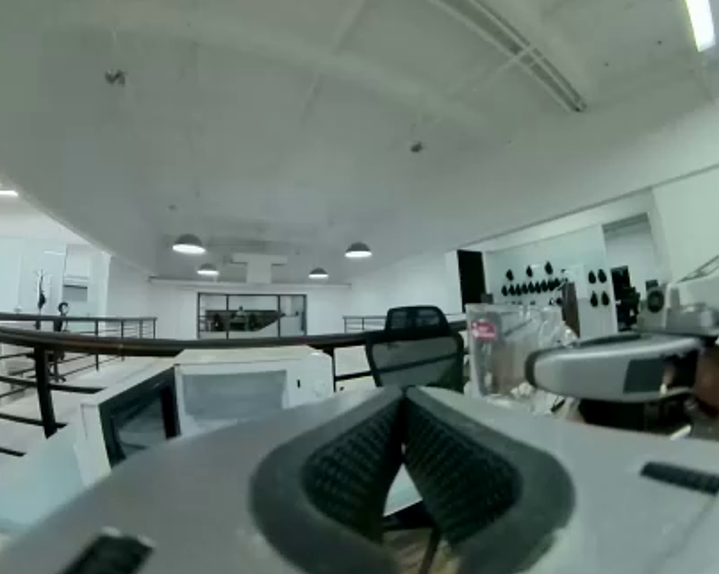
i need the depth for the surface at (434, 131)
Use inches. 130.0 inches.
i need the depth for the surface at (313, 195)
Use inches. 199.9 inches.
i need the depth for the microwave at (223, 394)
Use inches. 36.2 inches.
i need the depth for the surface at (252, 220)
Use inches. 235.5 inches.
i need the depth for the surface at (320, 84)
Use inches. 100.8 inches.
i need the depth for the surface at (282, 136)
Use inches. 136.5 inches.
